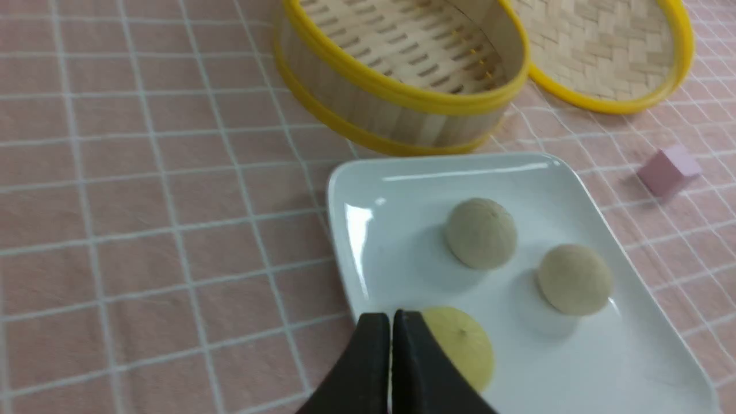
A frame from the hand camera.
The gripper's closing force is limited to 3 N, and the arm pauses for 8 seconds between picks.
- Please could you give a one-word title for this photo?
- Buns
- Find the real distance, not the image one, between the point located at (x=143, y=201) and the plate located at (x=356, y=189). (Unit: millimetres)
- 143 millimeters
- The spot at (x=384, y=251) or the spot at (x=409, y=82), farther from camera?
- The spot at (x=409, y=82)
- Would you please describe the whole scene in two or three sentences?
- A white plate holding three rounded, bun-like items sits on a brownish-pink tiled surface with pale grid lines. Behind it are a round woven basket with yellow edging and a matching woven piece, and a small pink block lies off to the right. The dark tips of a gripper reach in from the bottom of the view.
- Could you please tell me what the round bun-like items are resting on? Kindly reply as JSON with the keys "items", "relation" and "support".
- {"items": "round bun-like items", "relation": "on", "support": "white plate"}
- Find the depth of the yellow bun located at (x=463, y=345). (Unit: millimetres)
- 293 millimeters
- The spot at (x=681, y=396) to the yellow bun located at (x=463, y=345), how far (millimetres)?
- 190 millimeters
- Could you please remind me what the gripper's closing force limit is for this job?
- The gripper's closing force is limited to 3 N.
